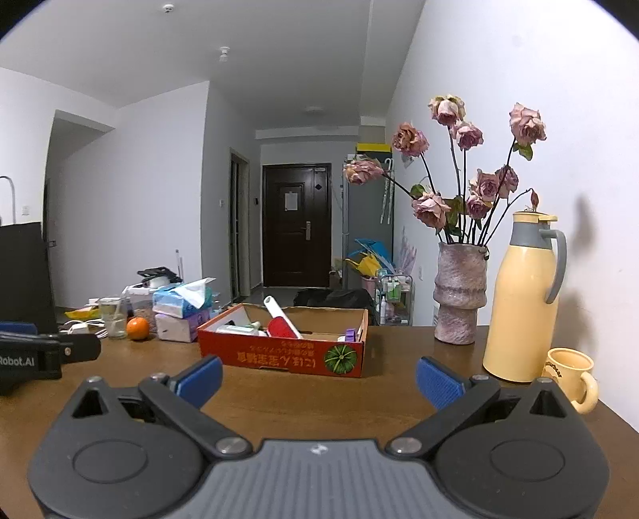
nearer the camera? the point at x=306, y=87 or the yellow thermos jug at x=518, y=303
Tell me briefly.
The yellow thermos jug at x=518, y=303, it seems.

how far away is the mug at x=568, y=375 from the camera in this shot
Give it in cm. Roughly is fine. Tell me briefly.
Somewhere near 33 cm.

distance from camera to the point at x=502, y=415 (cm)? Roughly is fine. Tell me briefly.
Somewhere near 7 cm.

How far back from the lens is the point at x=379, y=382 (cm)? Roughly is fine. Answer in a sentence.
It's roughly 50 cm from the lens.

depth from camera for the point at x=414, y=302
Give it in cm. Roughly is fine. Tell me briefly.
Estimated at 216 cm.

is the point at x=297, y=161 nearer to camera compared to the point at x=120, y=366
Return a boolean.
false

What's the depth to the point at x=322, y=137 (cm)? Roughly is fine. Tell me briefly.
448 cm or so.

